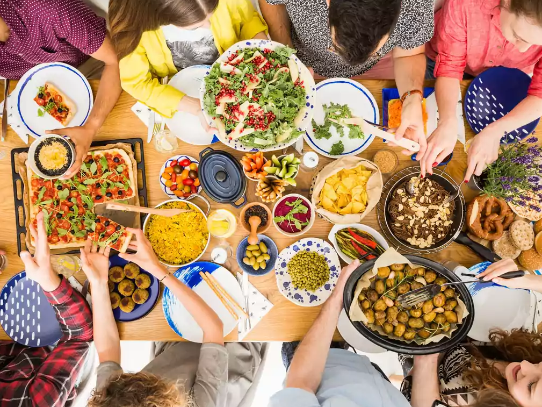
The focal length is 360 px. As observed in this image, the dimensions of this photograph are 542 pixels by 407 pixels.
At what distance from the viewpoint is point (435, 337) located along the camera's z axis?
63.6 inches

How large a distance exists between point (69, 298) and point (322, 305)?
4.24 ft

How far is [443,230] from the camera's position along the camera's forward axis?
70.2 inches

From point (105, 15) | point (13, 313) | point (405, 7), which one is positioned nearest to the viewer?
point (405, 7)

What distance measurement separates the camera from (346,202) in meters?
1.74

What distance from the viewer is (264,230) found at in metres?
1.82

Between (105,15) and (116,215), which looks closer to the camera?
(116,215)

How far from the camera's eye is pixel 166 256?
6.10 ft

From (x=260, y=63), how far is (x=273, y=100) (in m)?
0.20

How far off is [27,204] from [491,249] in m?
2.42

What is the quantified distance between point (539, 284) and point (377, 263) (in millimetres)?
844

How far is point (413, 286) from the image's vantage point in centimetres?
167

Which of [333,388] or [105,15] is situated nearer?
[333,388]

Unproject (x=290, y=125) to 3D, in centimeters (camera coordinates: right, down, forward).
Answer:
(9, -37, 169)

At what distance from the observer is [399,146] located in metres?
1.86

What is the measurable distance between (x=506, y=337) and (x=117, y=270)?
200 centimetres

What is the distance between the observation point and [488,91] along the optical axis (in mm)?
1899

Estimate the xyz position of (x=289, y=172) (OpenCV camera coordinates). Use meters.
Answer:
(0.09, -0.15, 1.73)

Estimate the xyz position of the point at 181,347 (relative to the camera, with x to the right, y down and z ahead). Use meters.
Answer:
(-0.52, 0.83, 2.06)

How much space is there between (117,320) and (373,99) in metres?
1.76

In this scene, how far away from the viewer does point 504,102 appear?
1.89 metres

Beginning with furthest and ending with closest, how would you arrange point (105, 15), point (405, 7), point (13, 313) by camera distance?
point (105, 15)
point (13, 313)
point (405, 7)
